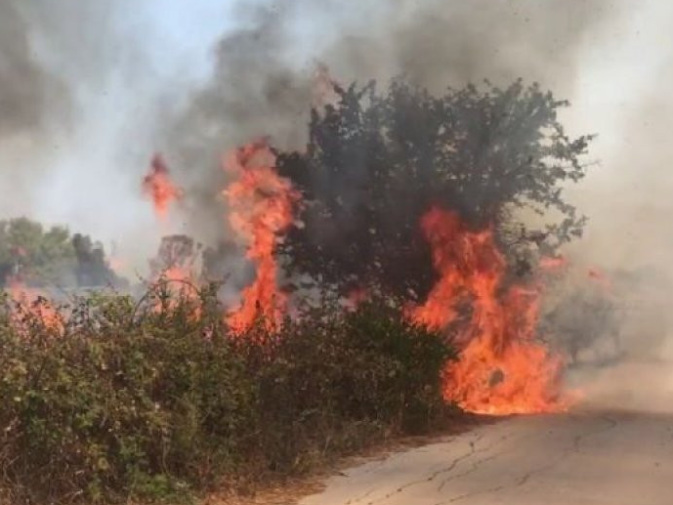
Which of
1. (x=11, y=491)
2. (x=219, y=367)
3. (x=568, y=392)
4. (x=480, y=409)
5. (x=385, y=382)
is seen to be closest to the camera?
(x=11, y=491)

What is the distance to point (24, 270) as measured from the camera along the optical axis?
20.6 meters

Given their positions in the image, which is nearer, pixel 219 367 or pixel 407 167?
pixel 219 367

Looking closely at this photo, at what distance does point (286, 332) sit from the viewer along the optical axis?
974 centimetres

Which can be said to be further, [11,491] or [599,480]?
[599,480]

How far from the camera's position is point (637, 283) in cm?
2375

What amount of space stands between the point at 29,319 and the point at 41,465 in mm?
872

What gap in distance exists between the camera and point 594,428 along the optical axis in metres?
12.2

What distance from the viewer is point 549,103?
1518 centimetres

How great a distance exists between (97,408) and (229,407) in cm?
149

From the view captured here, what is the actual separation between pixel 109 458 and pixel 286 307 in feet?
23.6

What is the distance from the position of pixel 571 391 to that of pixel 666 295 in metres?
9.19

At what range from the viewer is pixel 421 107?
597 inches

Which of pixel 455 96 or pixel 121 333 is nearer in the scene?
pixel 121 333

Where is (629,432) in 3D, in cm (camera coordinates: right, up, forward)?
(347, -213, 1203)

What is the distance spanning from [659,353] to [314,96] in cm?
1418

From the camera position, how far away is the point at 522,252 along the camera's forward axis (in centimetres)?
1583

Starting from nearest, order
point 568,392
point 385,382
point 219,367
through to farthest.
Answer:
point 219,367 < point 385,382 < point 568,392

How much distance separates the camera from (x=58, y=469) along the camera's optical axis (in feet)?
19.7

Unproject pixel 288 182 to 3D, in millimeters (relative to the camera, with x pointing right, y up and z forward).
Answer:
(-745, 1093, 15763)

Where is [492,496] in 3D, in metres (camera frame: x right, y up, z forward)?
(1.18, -1.85, 7.67)

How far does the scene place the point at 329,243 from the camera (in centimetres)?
1528

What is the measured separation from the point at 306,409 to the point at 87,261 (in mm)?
13123
